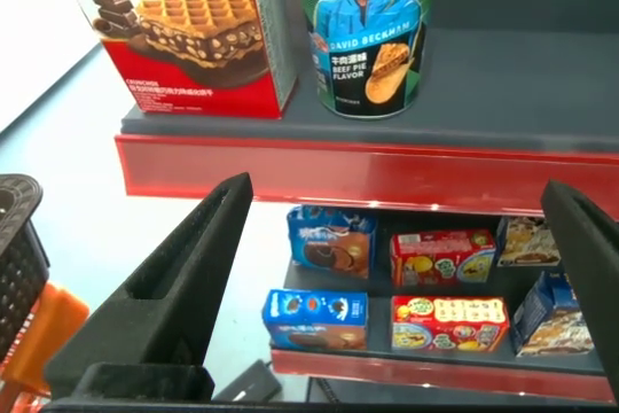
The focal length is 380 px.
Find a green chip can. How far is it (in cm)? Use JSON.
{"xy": [367, 57], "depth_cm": 19.8}
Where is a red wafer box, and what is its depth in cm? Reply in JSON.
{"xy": [188, 57], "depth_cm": 20.1}
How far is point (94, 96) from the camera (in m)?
1.80
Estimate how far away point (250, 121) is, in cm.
22.6
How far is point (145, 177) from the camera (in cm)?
23.4
